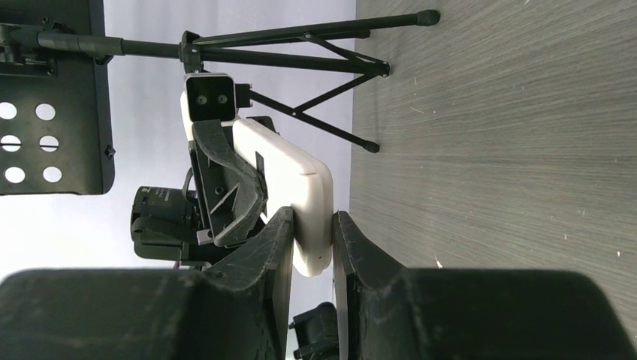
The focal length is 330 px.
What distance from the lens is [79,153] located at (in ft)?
1.487

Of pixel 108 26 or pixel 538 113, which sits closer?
pixel 538 113

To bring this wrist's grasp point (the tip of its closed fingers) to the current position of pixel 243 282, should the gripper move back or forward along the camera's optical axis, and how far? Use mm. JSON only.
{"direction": "back", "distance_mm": 80}

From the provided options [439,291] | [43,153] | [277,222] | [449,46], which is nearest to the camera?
[439,291]

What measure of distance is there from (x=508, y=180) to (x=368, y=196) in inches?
12.72

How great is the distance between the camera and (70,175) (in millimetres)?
454

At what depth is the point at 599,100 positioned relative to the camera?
22.0 centimetres

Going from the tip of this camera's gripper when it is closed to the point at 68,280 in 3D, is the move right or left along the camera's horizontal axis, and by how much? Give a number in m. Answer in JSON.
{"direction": "left", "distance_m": 0.023}

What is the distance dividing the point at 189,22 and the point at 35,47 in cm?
31.3

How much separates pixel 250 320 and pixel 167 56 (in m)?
0.460

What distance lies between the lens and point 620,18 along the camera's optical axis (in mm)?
209

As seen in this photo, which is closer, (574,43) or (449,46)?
(574,43)

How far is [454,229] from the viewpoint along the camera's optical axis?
36.9cm

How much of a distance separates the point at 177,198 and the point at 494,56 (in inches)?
13.49

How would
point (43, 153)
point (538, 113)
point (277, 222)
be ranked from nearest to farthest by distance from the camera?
point (277, 222) < point (538, 113) < point (43, 153)

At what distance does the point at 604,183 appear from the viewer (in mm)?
218

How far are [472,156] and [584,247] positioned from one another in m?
0.135

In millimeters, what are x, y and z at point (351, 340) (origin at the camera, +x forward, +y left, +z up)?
(82, -8, -40)

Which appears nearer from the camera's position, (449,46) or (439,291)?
(439,291)

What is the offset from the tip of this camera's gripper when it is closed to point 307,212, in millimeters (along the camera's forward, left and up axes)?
(-12, 2, 3)

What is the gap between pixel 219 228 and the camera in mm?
236

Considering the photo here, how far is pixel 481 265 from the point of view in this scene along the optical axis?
32.8 cm

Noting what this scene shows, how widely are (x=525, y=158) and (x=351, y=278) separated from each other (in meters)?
0.262

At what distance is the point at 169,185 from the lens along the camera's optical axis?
0.678m

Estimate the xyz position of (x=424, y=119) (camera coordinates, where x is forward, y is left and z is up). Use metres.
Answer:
(0.426, -0.137, 0.081)

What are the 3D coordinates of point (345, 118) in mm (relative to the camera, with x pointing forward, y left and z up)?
(706, -54, 137)

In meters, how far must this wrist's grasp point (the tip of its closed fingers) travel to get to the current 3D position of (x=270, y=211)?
0.040
